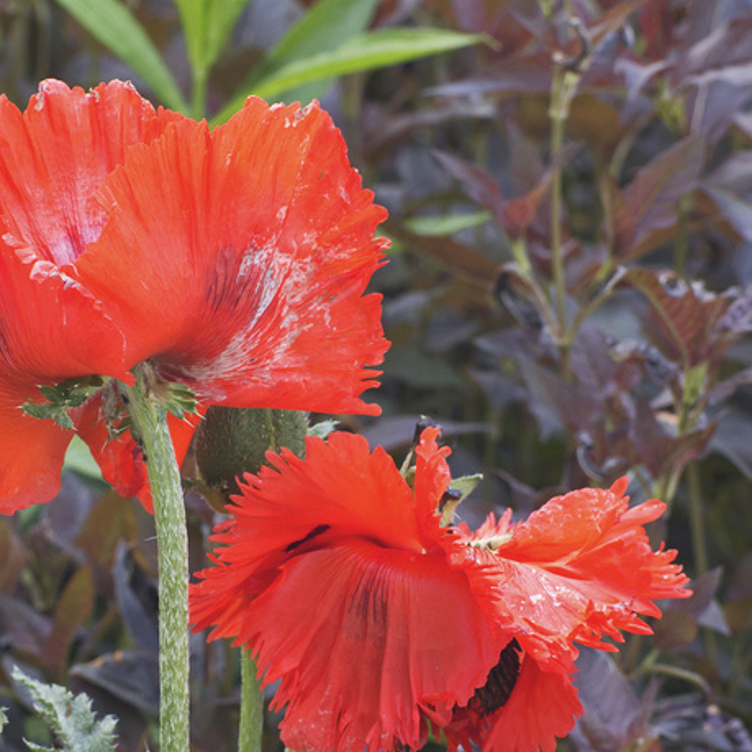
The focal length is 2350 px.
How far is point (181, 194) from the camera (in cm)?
47.9
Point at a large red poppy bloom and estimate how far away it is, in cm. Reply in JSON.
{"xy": [423, 607], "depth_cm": 48.7}
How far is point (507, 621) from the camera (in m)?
0.467
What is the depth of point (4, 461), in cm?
51.8
